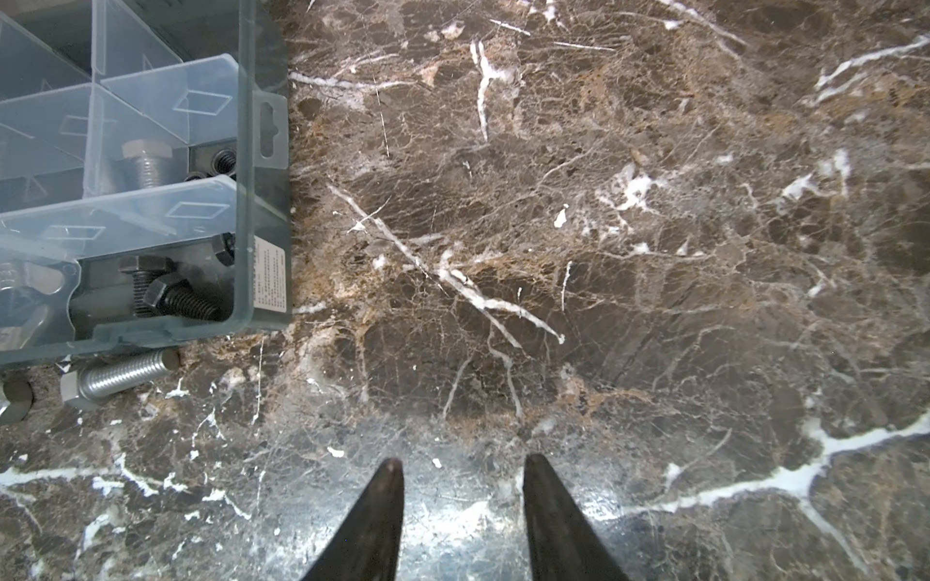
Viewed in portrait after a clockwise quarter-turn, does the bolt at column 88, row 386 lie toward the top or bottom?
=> top
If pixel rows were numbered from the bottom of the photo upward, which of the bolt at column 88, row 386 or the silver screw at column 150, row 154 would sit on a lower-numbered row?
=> the bolt
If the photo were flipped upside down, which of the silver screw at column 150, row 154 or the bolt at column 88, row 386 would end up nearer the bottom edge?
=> the silver screw
